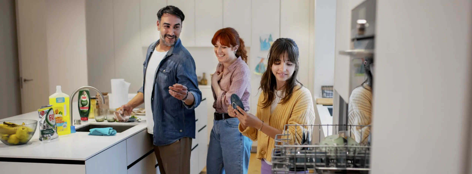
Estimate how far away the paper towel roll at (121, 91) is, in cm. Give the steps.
Endpoints: (120, 78), (118, 107)
Physical size ≈ 23.6 cm
Size in the image = √((120 - 118)² + (107 - 78)²) = 29 px
Focal length ≈ 350 px
Distance = focal length · physical size / size in the image = 350 · 23.6 / 29 = 284.8 cm
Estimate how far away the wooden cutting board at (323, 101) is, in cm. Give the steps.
Endpoints: (315, 101), (333, 101)
Physical size ≈ 17.5 cm
Size in the image = 333 - 315 = 18 px
Distance = focal length · physical size / size in the image = 350 · 17.5 / 18 = 340.3 cm
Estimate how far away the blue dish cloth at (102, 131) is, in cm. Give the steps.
Endpoints: (89, 131), (116, 131)
Physical size ≈ 15.7 cm
Size in the image = 116 - 89 = 27 px
Distance = focal length · physical size / size in the image = 350 · 15.7 / 27 = 203.5 cm
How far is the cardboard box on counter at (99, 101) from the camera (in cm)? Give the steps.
Endpoints: (105, 92), (105, 109)
Physical size ≈ 12.4 cm
Size in the image = 109 - 92 = 17 px
Distance = focal length · physical size / size in the image = 350 · 12.4 / 17 = 255.3 cm
